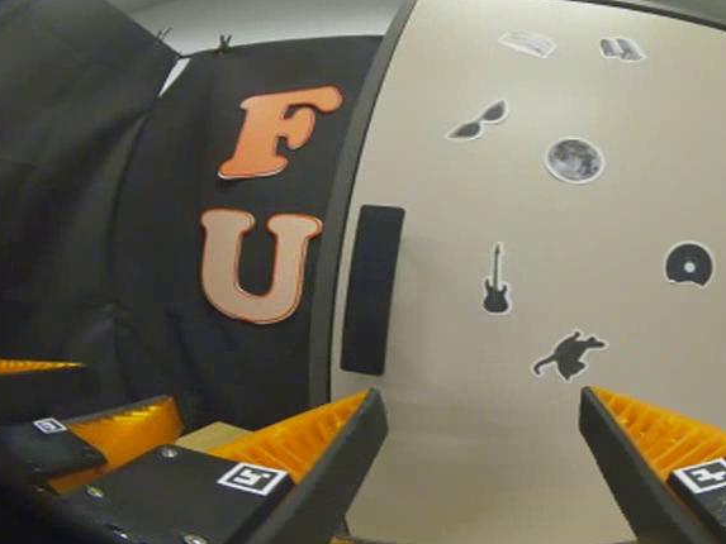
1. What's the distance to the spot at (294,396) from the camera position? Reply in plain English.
The distance from the camera to the spot at (294,396) comes out to 964 mm.
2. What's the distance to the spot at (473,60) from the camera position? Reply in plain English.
The distance from the camera to the spot at (473,60) comes out to 309 mm.
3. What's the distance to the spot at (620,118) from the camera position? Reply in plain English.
The distance from the camera to the spot at (620,118) comes out to 256 mm.
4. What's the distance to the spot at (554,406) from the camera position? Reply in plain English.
The distance from the camera to the spot at (554,406) comes out to 254 mm.
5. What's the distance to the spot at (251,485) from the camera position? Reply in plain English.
The distance from the camera to the spot at (251,485) comes out to 79 mm.
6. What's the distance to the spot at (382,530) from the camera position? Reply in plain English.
The distance from the camera to the spot at (382,530) comes out to 306 mm.
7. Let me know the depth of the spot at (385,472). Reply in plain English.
Measured from the camera, the spot at (385,472) is 298 mm away.
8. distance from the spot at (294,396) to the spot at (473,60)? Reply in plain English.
Measured in 3D, the distance from the spot at (294,396) to the spot at (473,60) is 913 mm.
